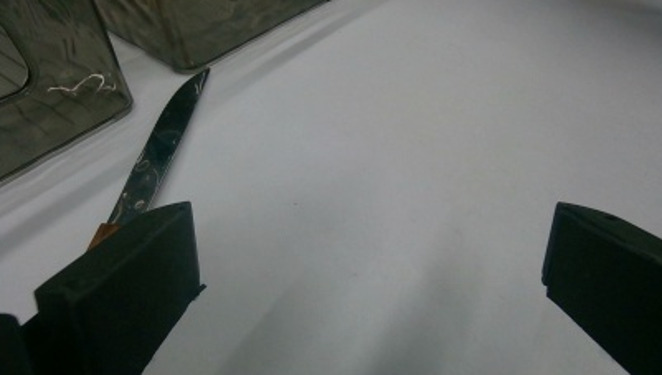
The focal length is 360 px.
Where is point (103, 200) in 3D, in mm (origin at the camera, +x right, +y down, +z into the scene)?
(-93, 5, 148)

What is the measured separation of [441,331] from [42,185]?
169 mm

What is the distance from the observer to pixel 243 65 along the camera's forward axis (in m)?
0.214

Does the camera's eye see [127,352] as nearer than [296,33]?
Yes

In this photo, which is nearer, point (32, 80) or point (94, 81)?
point (32, 80)

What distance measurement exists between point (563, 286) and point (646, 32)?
0.348 m

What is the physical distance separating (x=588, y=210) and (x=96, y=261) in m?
0.097

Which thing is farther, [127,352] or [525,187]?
[525,187]

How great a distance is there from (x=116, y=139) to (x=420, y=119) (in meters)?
0.154

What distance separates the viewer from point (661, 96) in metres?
0.239

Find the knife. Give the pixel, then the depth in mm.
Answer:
[164,149], 165 mm

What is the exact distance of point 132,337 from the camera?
6.2cm

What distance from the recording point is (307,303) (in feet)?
0.424

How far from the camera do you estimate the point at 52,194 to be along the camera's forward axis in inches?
5.79

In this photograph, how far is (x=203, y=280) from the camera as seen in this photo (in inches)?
5.15

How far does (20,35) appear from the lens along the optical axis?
12.7 centimetres

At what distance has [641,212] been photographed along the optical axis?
0.568 feet

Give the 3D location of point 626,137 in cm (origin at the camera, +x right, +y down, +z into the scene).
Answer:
(17.5, -2.9, 20.8)
